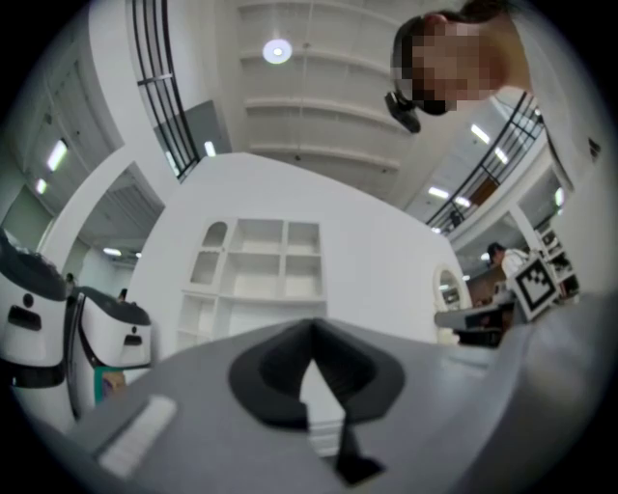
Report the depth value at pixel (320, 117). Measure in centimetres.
362.0
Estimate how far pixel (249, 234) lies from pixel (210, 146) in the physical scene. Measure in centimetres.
384.8
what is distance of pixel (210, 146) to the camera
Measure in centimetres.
301.8
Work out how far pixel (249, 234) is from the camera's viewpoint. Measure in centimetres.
127.1
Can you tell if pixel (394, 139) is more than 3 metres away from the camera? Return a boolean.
True
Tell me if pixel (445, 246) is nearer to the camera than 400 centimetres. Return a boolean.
True
